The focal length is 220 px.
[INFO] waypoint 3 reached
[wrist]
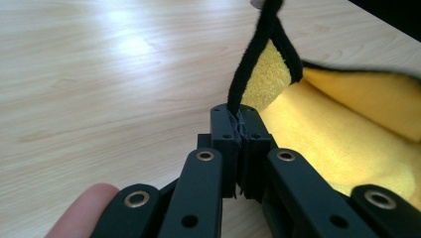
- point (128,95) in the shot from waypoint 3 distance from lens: 8.7 in
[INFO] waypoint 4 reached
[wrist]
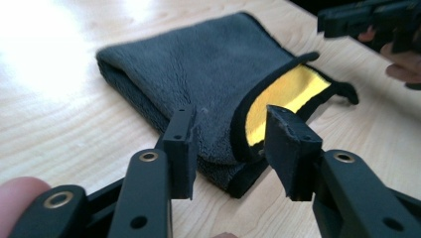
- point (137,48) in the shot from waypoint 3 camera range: 10.6 in
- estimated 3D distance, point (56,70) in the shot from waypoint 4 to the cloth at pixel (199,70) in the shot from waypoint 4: 4.4 in
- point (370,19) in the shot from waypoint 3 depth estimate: 17.8 in
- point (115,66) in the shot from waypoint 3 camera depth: 9.6 in
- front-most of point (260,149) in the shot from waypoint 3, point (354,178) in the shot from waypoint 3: Point (260,149) in the shot from waypoint 3
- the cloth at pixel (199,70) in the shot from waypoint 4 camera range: 7.4 in
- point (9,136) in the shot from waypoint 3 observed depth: 6.8 in
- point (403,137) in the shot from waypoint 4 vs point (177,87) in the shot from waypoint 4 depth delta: 3.2 in
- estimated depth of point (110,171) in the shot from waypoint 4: 5.0 in
